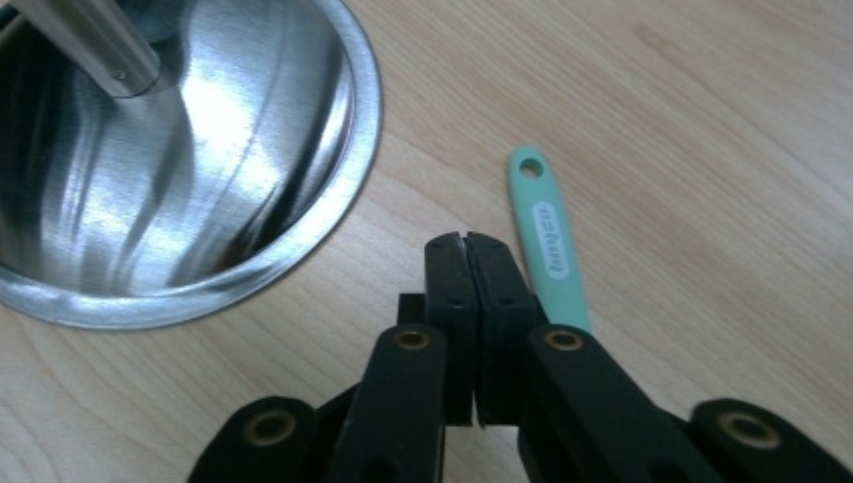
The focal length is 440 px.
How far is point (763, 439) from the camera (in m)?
0.053
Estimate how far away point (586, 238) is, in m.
0.137
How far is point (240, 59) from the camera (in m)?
0.149
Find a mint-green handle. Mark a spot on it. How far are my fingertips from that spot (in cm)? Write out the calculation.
Where the fingertips would meet: at (459, 274), depth ≈ 11.2 cm
Mint-green handle: at (538, 200), depth ≈ 13.4 cm
Ahead = object depth − fingertip depth = 13.4 − 11.2 = 2.2 cm
Right of the fingertips ≈ 2.6 cm
Down from the fingertips ≈ -2.1 cm
Distance = √(ahead² + right² + down²) = √(2.2² + 2.6² + (-2.1)²) = 4.0 cm
